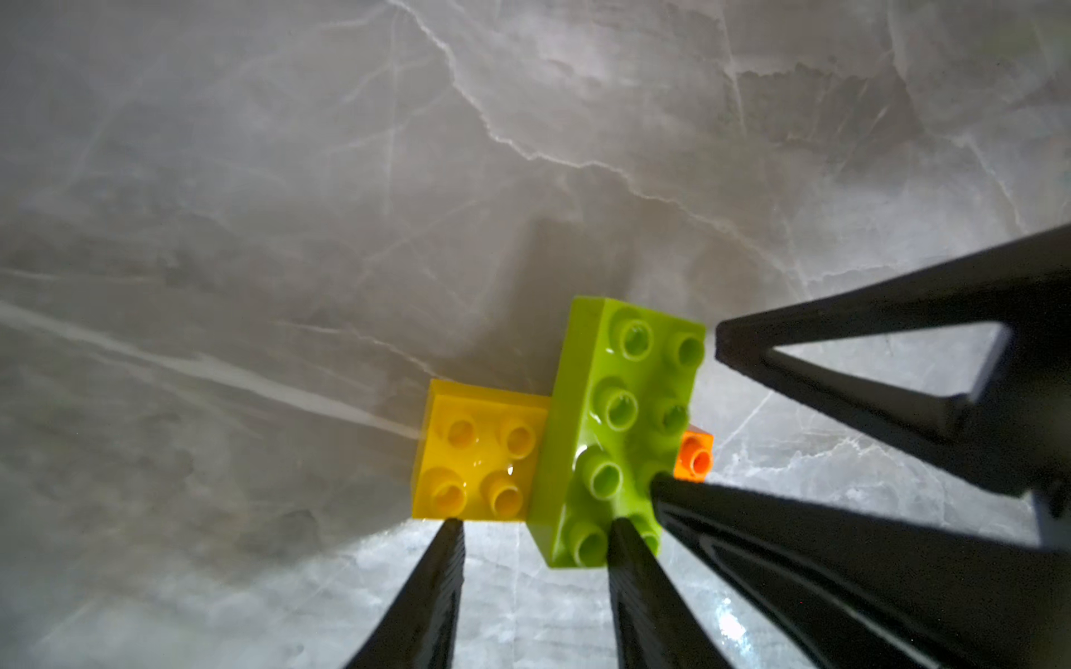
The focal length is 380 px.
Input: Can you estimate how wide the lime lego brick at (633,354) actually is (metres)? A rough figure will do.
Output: 0.03 metres
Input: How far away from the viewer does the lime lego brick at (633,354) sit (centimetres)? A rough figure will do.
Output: 9 centimetres
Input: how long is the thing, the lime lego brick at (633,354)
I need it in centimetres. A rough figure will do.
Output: 6 centimetres
